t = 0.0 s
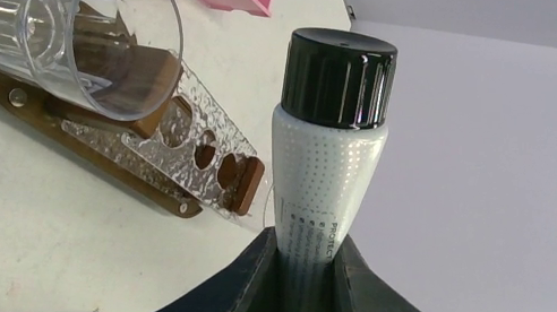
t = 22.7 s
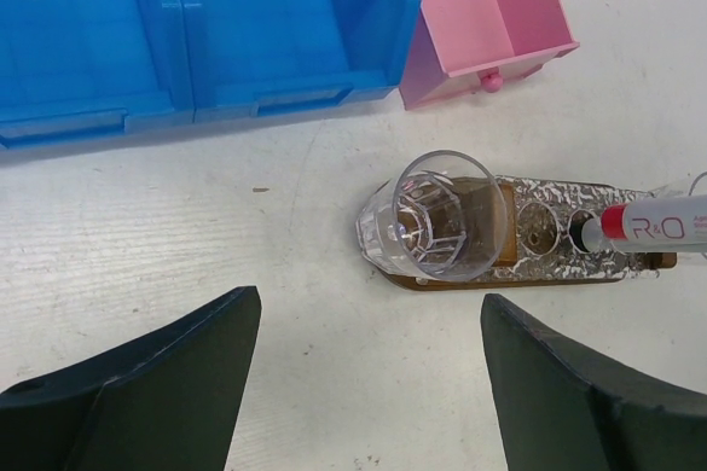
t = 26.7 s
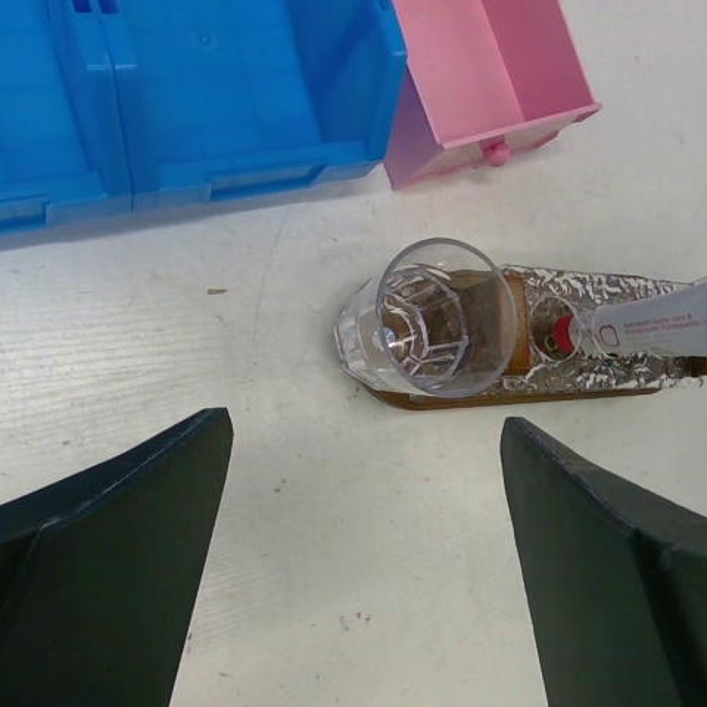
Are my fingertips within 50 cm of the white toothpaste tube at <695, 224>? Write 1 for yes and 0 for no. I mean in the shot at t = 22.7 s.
1

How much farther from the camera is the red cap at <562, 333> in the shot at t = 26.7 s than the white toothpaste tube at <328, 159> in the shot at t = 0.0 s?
25.2 cm

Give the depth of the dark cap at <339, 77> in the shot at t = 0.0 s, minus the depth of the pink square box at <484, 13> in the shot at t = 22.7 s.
-37.0 cm

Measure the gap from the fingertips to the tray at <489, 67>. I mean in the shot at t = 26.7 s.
~42.2 cm

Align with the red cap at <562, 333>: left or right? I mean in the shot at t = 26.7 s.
Right

